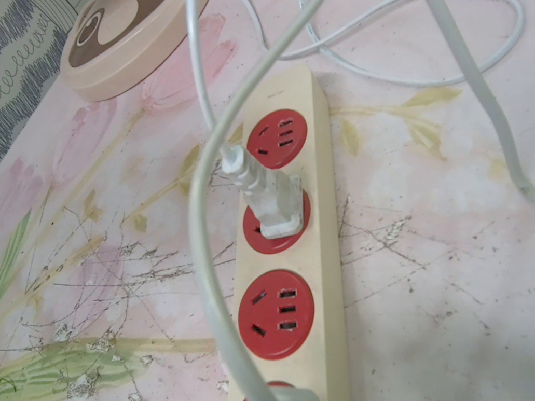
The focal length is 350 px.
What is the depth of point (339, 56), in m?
0.236
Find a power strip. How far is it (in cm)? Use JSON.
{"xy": [288, 272], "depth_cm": 15.8}
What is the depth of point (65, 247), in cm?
30.4
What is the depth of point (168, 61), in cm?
33.9
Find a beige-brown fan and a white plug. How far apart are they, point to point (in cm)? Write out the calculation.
Beige-brown fan: at (129, 27), depth ≈ 34.5 cm
White plug: at (274, 198), depth ≈ 14.6 cm
Gap in the image plane ≈ 23.0 cm
Depth gap = 34.5 - 14.6 = 19.9 cm
Distance = √(gap in the image plane² + depth gap²) = √(23.0² + 19.9²) = 30.4 cm
